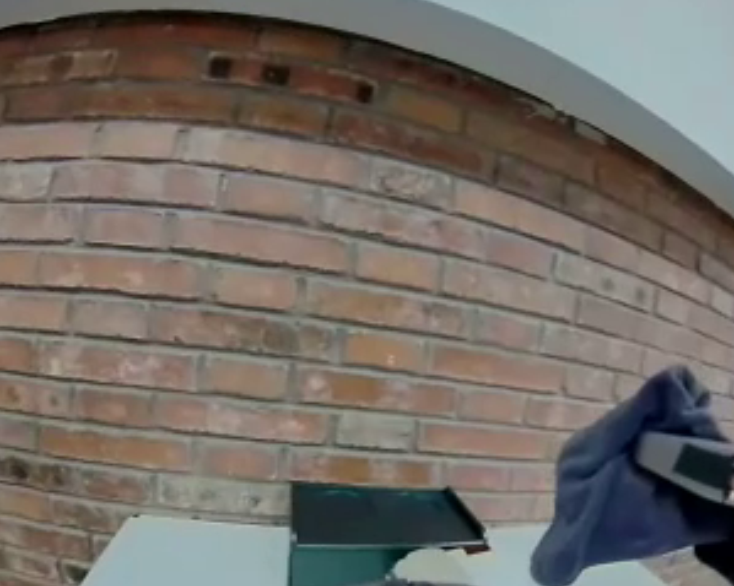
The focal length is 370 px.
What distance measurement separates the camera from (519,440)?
53.1 cm

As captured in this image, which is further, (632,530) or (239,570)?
(239,570)

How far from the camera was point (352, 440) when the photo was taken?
0.492 meters

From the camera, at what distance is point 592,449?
224 millimetres

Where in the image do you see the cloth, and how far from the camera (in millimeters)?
(619,486), 198 millimeters

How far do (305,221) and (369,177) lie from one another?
104mm

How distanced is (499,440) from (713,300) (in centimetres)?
59.1

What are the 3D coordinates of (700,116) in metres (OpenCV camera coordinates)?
(0.504, -0.319, 0.459)

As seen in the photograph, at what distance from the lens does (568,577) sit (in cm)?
19.1

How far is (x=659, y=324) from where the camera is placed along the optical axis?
58.7 cm

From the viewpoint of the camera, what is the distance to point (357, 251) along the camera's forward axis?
0.509 m

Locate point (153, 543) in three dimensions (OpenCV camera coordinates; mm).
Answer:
(-294, 307, 382)

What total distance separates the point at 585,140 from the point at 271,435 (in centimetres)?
68.0

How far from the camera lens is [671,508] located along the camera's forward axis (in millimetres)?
169

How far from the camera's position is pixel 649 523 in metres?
0.176

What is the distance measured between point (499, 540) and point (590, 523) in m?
0.372

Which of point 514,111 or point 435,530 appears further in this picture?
point 514,111

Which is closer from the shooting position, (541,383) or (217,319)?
(217,319)
